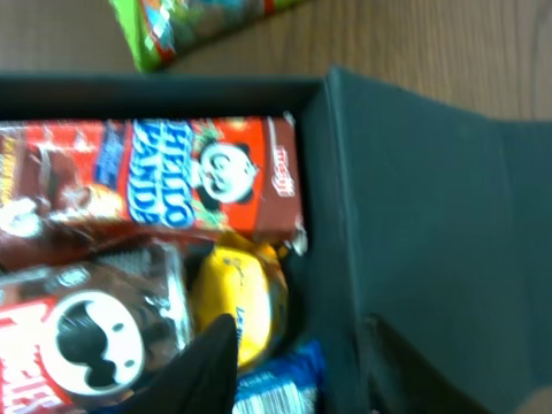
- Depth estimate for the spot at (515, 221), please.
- The spot at (515, 221) has a depth from the camera of 10.4 in.
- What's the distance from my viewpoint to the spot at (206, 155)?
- The spot at (206, 155) is at a depth of 7.0 in.
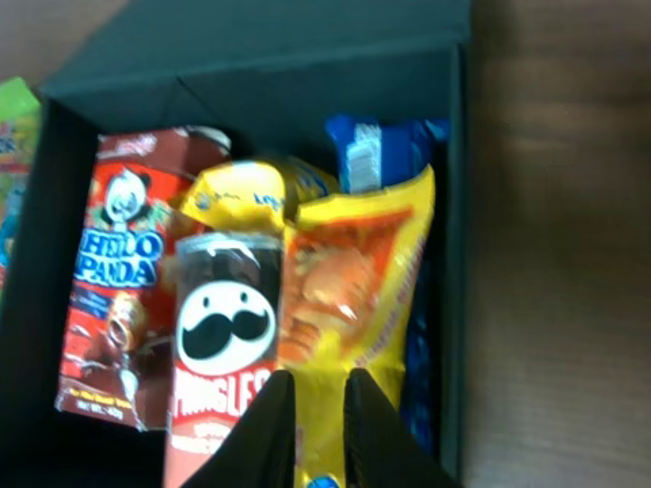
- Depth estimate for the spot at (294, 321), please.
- The spot at (294, 321) has a depth from the camera of 5.6 in.
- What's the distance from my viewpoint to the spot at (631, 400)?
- The spot at (631, 400) is at a depth of 7.1 in.
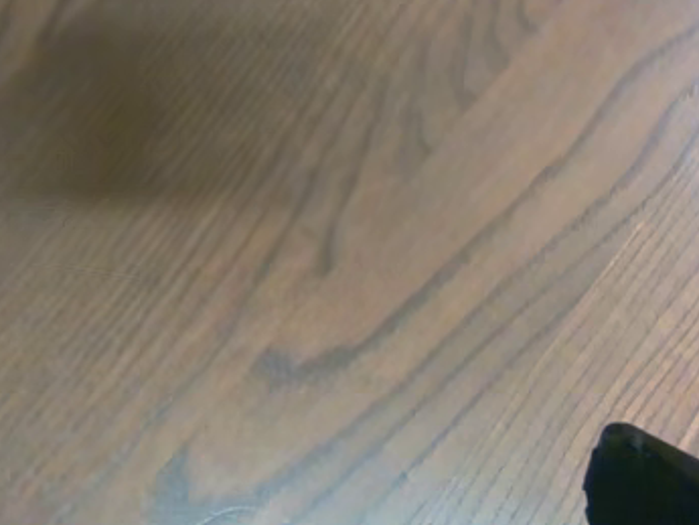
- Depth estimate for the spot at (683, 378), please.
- The spot at (683, 378) has a depth from the camera of 12.8 in.
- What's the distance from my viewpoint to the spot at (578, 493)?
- The spot at (578, 493) is at a depth of 12.2 in.
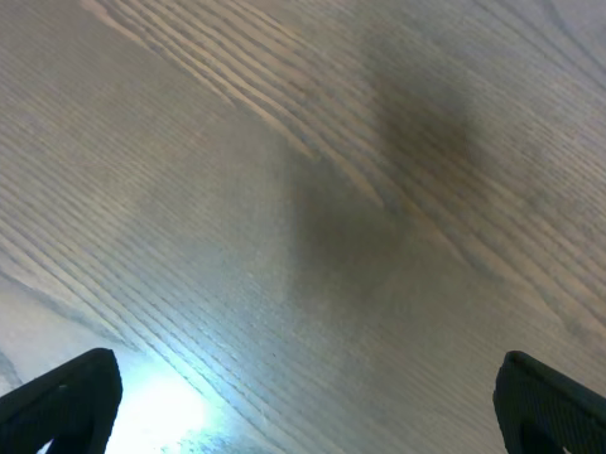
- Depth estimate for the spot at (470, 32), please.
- The spot at (470, 32) has a depth from the camera of 13.4 in.
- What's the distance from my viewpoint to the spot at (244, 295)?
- The spot at (244, 295) is at a depth of 11.4 in.
